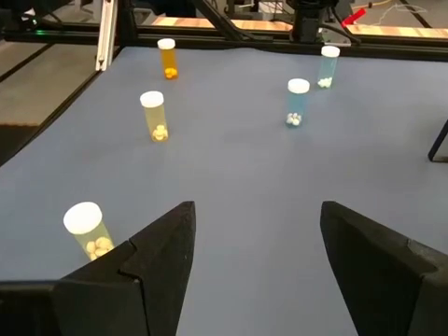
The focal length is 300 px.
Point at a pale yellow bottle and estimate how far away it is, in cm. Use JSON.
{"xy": [152, 98], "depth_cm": 36.2}
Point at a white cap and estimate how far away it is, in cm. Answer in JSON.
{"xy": [82, 218], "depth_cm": 23.4}
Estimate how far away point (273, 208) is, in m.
0.32
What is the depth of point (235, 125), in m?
0.42
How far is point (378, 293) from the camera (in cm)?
7.3
